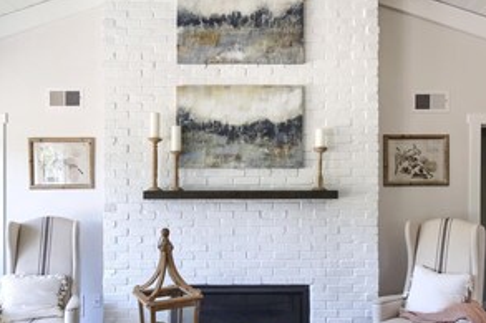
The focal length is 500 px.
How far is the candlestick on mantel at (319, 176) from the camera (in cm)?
379.3
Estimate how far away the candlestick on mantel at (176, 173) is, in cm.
382.6
